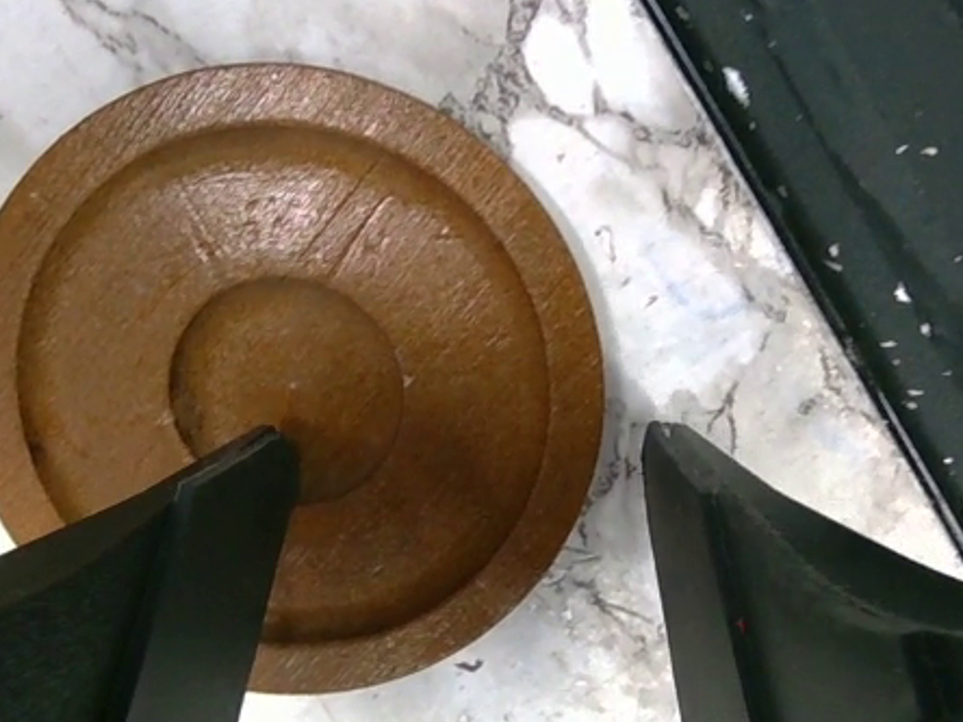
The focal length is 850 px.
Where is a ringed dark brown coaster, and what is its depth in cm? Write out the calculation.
Position in the image: (278, 246)
Edges: (14, 192), (564, 536)
Apparent size = √((564 − 14)² + (536 − 192)²) = 649 px
True size ≈ 11.0 cm
Depth = focal length × true size ÷ apparent size = 850 × 11.0 ÷ 649 = 14.4 cm
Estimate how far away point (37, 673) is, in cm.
6.8
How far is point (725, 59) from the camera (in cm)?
14.5
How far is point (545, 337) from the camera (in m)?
0.146
